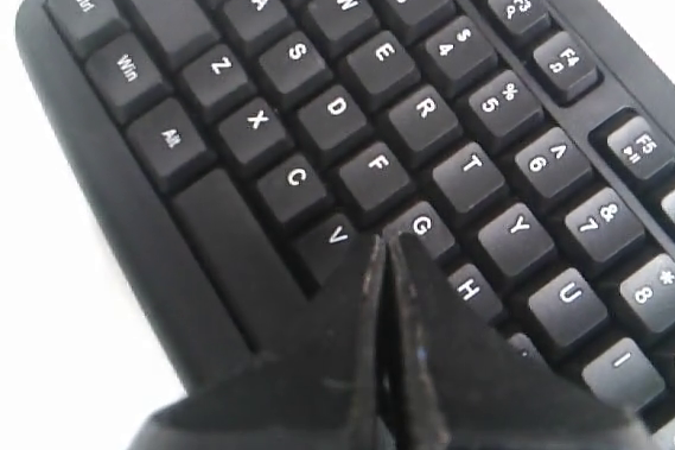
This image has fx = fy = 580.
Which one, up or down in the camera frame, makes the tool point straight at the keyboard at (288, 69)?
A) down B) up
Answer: B)
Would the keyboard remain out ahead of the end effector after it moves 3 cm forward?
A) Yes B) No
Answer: A)
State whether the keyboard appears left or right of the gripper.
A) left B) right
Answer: A)
